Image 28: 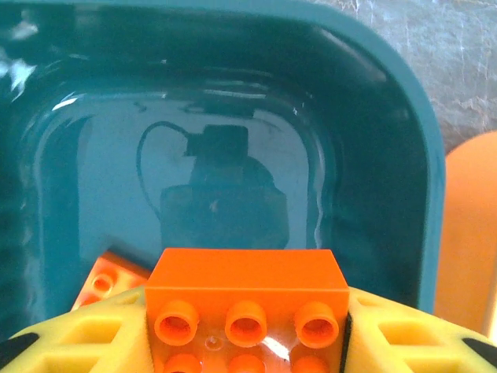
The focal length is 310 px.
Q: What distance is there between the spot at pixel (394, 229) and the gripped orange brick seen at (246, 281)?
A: Between the spot at pixel (394, 229) and the gripped orange brick seen at (246, 281), the distance is 59 mm.
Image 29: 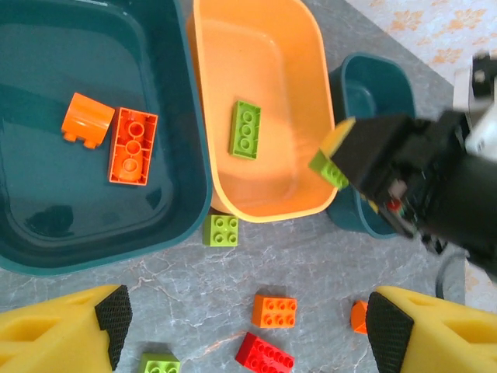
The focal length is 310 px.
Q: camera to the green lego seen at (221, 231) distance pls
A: The range from the camera to the green lego seen at (221, 231) is 316 mm.
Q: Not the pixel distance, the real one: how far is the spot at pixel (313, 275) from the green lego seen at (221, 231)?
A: The estimated distance from the green lego seen at (221, 231) to the spot at pixel (313, 275) is 159 mm.
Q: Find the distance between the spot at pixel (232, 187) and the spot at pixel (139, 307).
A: The vector from the spot at pixel (232, 187) to the spot at pixel (139, 307) has a length of 153 mm.
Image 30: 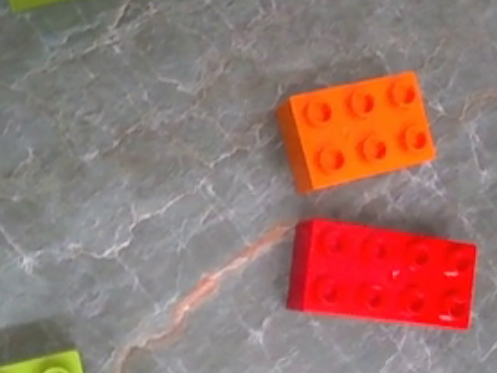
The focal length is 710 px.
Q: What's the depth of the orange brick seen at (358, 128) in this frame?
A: The orange brick seen at (358, 128) sits 244 mm from the camera.
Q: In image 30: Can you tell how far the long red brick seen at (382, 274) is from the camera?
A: The long red brick seen at (382, 274) lies at roughly 240 mm from the camera.
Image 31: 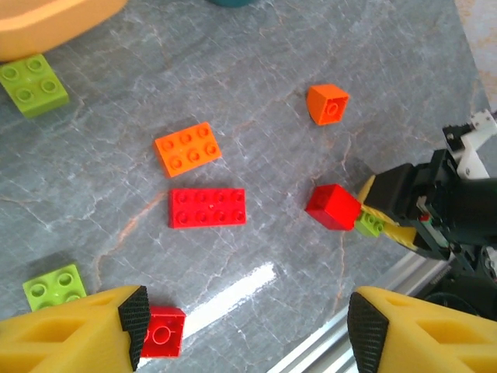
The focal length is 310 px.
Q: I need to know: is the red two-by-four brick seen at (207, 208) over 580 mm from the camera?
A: no
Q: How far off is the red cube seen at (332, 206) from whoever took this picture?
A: Measured from the camera, the red cube seen at (332, 206) is 294 mm away.
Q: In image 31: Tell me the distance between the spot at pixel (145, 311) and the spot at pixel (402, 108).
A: The real-world distance between the spot at pixel (145, 311) and the spot at pixel (402, 108) is approximately 412 mm.
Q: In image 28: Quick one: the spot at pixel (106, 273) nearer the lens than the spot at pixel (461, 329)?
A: no
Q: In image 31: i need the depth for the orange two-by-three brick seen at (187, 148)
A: Measured from the camera, the orange two-by-three brick seen at (187, 148) is 249 mm away.
